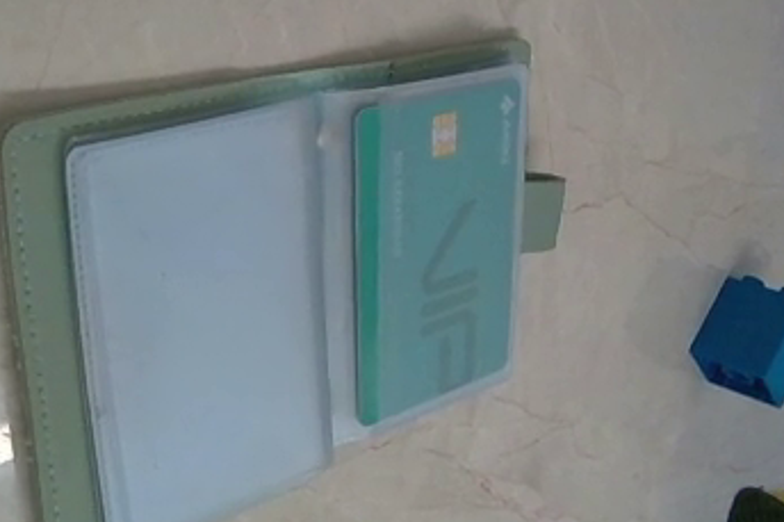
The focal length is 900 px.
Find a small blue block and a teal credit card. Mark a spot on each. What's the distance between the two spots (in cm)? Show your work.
Small blue block: at (757, 333), depth ≈ 36.5 cm
Teal credit card: at (438, 156), depth ≈ 22.5 cm
Offset across the image ≈ 17.0 cm
Depth offset = 36.5 - 22.5 = 14.0 cm
Distance = √(offset across the image² + depth offset²) = √(17.0² + 14.0²) = 22.0 cm
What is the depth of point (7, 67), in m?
0.166
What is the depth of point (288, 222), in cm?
20.6
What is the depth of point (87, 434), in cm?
18.5
